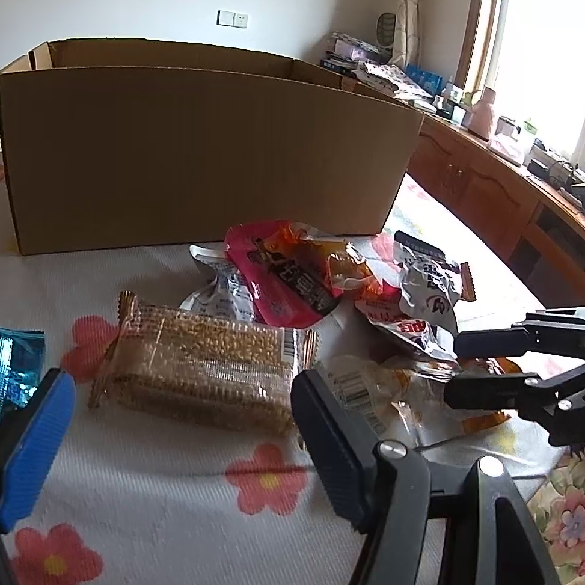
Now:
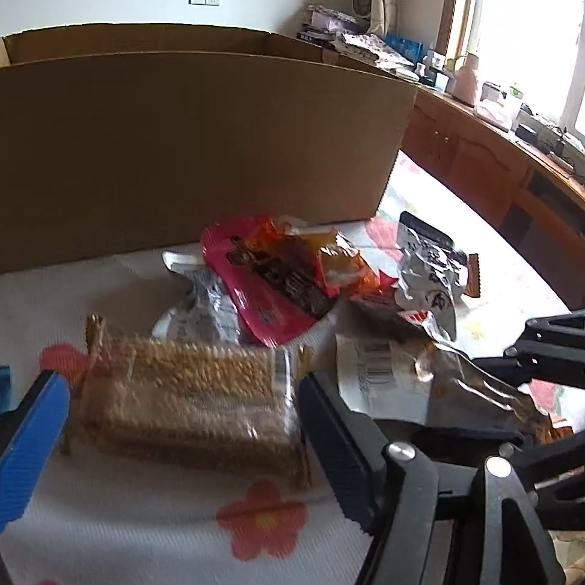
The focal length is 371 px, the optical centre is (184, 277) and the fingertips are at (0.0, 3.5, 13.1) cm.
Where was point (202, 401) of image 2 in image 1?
[220, 364]
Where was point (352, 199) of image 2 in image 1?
[361, 215]
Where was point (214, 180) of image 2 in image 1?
[240, 187]
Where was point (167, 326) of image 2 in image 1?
[191, 306]
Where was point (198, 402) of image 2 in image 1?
[216, 365]
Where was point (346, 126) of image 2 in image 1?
[359, 148]
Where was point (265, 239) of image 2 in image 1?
[282, 243]
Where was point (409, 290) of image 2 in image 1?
[411, 298]
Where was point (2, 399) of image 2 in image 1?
[38, 357]
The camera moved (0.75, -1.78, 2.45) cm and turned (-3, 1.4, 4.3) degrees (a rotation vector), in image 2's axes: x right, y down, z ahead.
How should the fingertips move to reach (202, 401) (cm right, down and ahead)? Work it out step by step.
In image 1: (220, 364)
Lens distortion: small
Without the rotation = (220, 364) rotated by (3, -1.4, -4.3) degrees = (216, 341)
Disparity in y = 341 - 401 = -60 px
Pixels from centre = 341 - 277 = 64 px
Depth = (focal length * move down - pixels from centre * move ahead) / disparity = (371 * (-1.78) - 64 * 2.45) / (-60) = (-660.38 - 156.8) / (-60) = -817.18 / (-60) = 13.6 cm
Right of the camera: about 0.7 cm
Down from the camera: about 4.7 cm
From the fingertips = (right, down, depth) - fingertips = (0.7, 4.7, 13.6) - (0.0, 3.5, 13.1) = (0.7, 1.2, 0.5) cm
Is that point where the fingertips would close? maybe
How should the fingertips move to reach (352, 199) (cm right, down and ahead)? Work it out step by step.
In image 1: (361, 215)
Lens distortion: large, but it mostly cancels out here
Without the rotation = (361, 215) rotated by (3, -1.4, -4.3) degrees = (346, 183)
Disparity in y = 183 - 199 = -16 px
Pixels from centre = 183 - 277 = -94 px
Depth = (focal length * move down - pixels from centre * move ahead) / disparity = (371 * (-1.78) - (-94) * 2.45) / (-16) = (-660.38 - (-230.3)) / (-16) = -430.08 / (-16) = 26.9 cm
Right of the camera: about 13.4 cm
Down from the camera: about -6.2 cm
From the fingertips = (right, down, depth) - fingertips = (13.4, -6.2, 26.9) - (0.0, 3.5, 13.1) = (13.4, -9.7, 13.8) cm
Is that point where the fingertips would close? no
